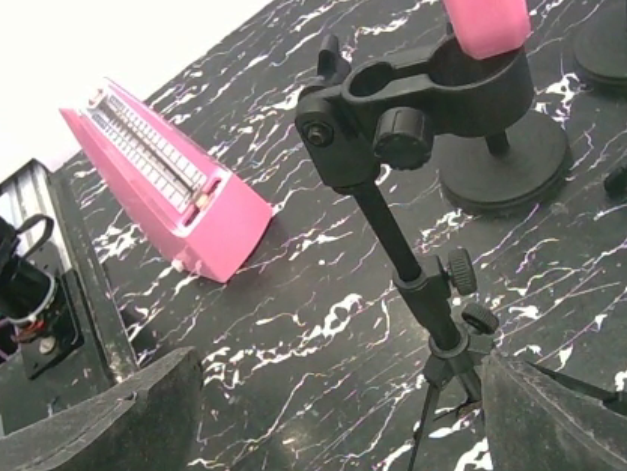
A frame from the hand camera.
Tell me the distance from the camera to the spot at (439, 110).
0.18 m
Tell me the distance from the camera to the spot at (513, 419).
0.12 m
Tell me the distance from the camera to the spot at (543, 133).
0.48 m
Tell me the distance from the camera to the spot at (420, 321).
0.29 m
